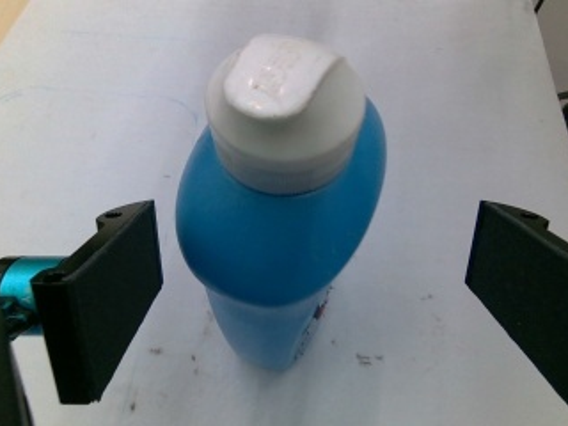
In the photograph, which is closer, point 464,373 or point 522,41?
point 464,373

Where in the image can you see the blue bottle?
(283,240)

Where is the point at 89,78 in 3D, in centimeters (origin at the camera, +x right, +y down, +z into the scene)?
(-17.1, -11.8, 33.5)

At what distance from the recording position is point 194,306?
24.8 centimetres

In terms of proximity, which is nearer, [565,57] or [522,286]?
[522,286]

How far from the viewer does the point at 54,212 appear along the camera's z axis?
277 mm

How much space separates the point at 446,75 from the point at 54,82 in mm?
345

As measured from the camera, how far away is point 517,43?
1.181ft

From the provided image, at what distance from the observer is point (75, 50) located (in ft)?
1.151

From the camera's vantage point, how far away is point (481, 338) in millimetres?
241

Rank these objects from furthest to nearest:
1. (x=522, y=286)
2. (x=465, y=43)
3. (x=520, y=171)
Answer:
(x=465, y=43)
(x=520, y=171)
(x=522, y=286)

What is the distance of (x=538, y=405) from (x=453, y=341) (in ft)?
0.184

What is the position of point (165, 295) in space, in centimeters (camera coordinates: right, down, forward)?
(-7.7, 5.4, 25.0)

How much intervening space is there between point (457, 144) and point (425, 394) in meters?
0.189

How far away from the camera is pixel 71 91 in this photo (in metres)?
0.328

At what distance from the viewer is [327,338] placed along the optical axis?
0.240 meters

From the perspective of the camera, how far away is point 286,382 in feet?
0.749

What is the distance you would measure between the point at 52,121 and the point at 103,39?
10.0cm
